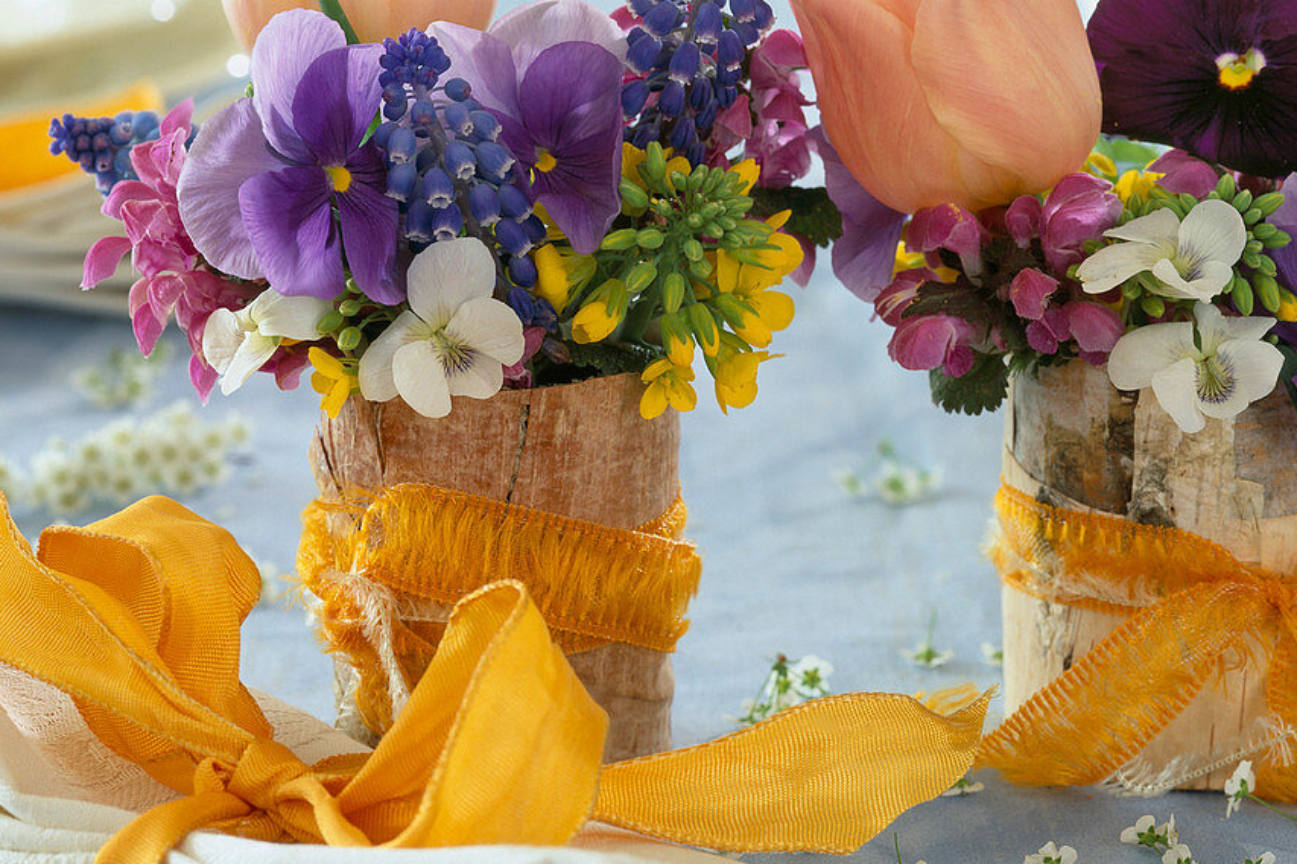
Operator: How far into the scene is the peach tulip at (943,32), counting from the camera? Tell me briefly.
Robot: About 19.4 inches from the camera.
